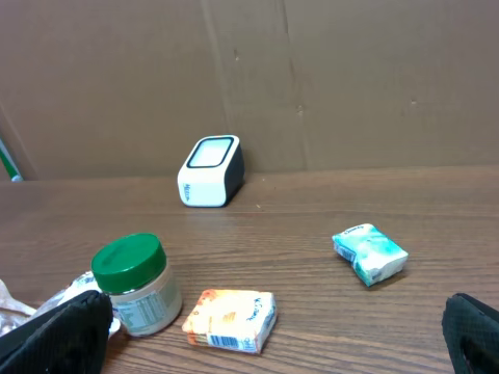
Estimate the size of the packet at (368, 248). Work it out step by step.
Physical span ≈ 7.2 cm
Edges: (350, 227), (391, 274)
Apparent span = √((391 - 350)² + (274 - 227)²) = 62 px
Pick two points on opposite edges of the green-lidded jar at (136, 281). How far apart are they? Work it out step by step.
Physical span ≈ 10.1 cm
Edges: (118, 239), (158, 330)
Apparent span = √((158 - 118)² + (330 - 239)²) = 99 px
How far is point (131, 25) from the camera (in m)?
0.637
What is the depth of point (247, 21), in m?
0.570
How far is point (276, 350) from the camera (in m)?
0.301
